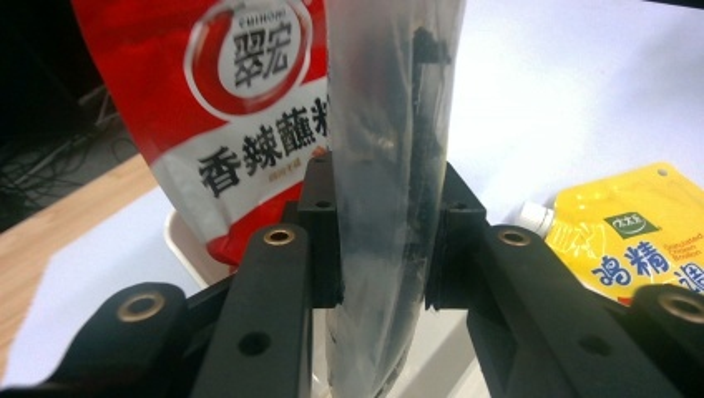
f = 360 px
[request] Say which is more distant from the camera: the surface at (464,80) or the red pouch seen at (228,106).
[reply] surface at (464,80)
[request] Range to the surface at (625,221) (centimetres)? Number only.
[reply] 25.3
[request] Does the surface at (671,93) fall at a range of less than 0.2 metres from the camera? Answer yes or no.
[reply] No
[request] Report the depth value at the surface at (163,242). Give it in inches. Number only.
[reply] 12.1
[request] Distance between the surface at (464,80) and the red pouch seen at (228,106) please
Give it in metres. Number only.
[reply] 0.306
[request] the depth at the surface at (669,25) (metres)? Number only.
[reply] 0.434
